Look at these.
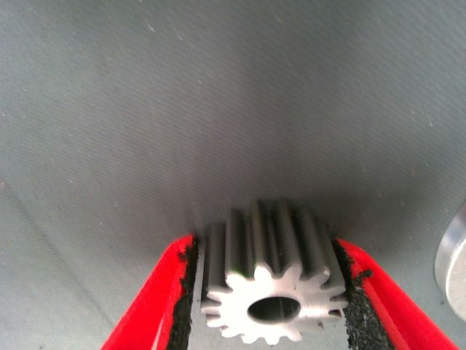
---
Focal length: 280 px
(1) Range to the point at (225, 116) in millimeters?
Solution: approximately 71 mm
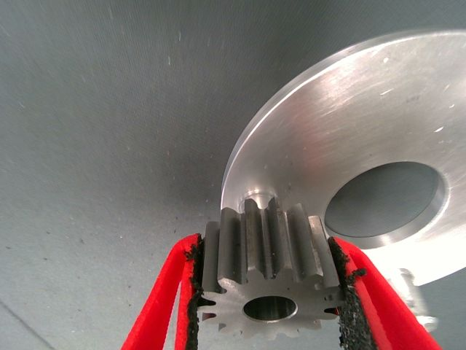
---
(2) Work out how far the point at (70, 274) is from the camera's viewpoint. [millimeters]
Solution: approximately 151 mm
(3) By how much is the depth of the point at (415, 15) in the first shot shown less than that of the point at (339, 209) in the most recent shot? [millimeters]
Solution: 66 mm
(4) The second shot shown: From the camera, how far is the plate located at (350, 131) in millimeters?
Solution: approximately 98 mm
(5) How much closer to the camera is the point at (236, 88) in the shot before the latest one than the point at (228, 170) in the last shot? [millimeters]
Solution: 39 mm
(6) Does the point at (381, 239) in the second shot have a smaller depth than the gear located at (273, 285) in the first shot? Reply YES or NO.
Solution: NO
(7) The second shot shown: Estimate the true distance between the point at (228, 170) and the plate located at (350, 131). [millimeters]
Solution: approximately 45 mm
